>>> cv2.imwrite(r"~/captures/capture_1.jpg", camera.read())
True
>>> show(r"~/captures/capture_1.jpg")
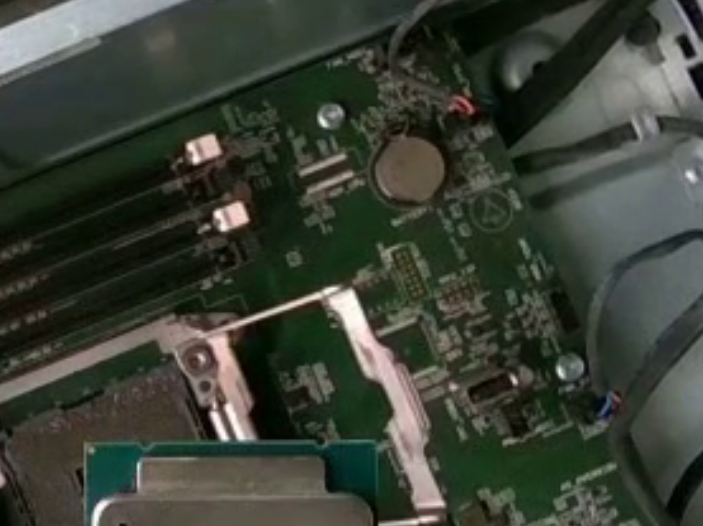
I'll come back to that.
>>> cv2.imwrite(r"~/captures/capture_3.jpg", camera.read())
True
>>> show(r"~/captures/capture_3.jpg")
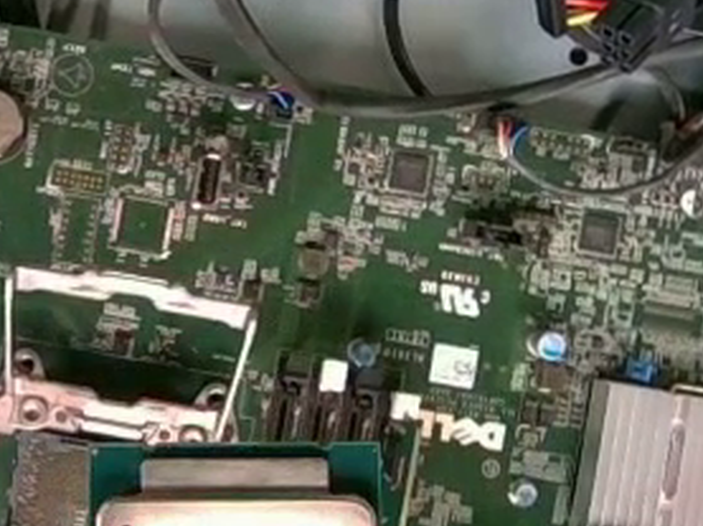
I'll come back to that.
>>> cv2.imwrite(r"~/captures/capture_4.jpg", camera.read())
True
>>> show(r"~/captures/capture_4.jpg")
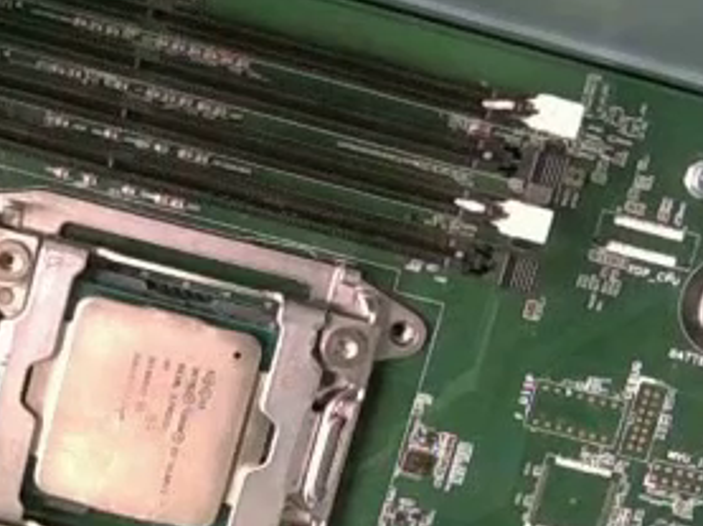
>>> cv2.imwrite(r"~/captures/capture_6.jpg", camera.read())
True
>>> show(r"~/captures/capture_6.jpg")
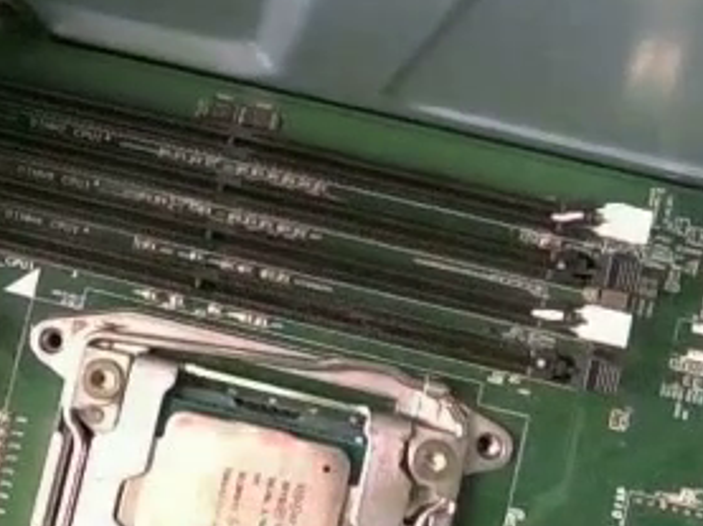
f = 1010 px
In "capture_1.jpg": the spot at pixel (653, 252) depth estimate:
32.7 cm
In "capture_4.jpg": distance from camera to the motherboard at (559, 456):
22.5 cm
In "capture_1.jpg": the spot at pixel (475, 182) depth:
30.7 cm
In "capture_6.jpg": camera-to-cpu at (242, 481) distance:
20.5 cm
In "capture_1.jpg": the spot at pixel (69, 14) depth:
14.4 cm
